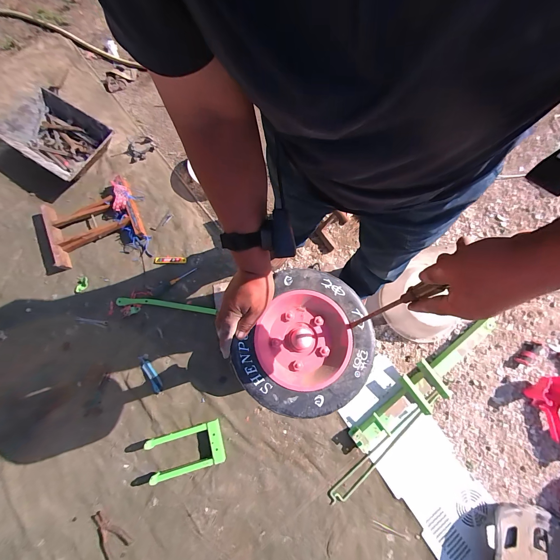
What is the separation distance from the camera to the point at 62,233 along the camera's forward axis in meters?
1.16

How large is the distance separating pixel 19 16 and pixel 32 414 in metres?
1.84

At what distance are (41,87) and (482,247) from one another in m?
1.77

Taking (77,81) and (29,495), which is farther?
(77,81)

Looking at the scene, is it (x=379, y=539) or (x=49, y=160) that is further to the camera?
(x=49, y=160)

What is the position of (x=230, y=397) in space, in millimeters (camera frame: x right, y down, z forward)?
(-197, 464, 1082)

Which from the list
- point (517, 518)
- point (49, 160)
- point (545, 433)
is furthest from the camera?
point (49, 160)

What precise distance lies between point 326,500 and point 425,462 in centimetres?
40.2

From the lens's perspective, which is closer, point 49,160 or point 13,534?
point 13,534

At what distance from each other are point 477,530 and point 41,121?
2350 mm

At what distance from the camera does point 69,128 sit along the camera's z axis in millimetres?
1207

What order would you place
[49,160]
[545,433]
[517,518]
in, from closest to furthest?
[517,518], [545,433], [49,160]

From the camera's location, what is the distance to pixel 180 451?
1042mm

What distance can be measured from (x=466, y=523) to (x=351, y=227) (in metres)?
1.18

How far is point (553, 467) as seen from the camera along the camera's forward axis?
1.02 meters

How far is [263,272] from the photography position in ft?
1.36

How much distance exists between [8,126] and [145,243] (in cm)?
73.4

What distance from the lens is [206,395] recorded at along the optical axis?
107.2 centimetres

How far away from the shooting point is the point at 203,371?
1.11 metres

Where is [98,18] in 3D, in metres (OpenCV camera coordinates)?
(-0.926, -1.333, 1.391)

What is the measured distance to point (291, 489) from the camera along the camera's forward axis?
1.00m

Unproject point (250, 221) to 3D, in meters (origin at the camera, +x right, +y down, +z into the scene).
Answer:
(-0.040, -0.080, 0.371)

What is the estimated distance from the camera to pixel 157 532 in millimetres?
967
